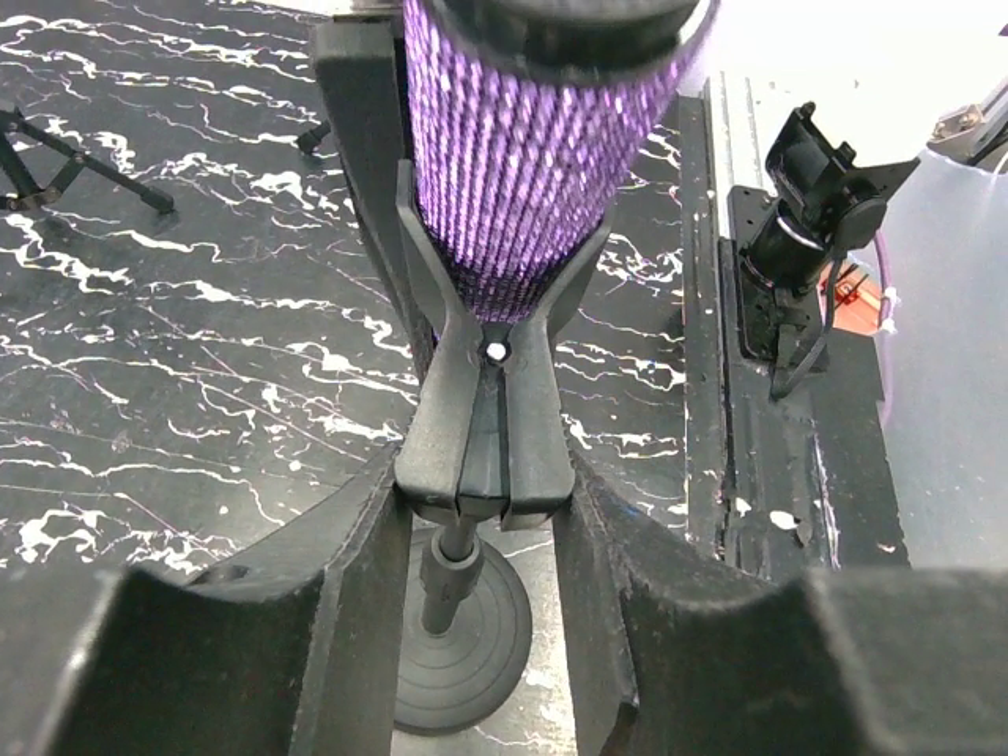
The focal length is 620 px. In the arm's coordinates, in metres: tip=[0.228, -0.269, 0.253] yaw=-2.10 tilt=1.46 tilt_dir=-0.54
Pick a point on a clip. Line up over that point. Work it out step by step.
Clip: at (481, 441)
Going straight down, the gripper lands at: (484, 458)
Error right in the picture ≈ -0.005 m
Error up in the picture ≈ -0.012 m, after correcting for the viewing angle (in raw pixels, the point is above the landing spot)
Picture right, in the arm's axes = (cos(yaw), sin(yaw)) = (cos(-2.10), sin(-2.10)) = (-0.505, -0.863)
Picture up, in the arm's axes = (-sin(yaw), cos(yaw)) = (0.863, -0.505)
Move = error right × picture right + error up × picture up = -0.005 × (-0.505, -0.863) + (-0.012) × (0.863, -0.505) = (-0.008, 0.010) m
Target = tip + move = (0.228, -0.269) + (-0.008, 0.010) = (0.220, -0.259) m
Distance to move = √((-0.008)² + 0.010²) = 0.013 m
Lined up already (within 0.02 m)? 0.013 < 0.02, so yes
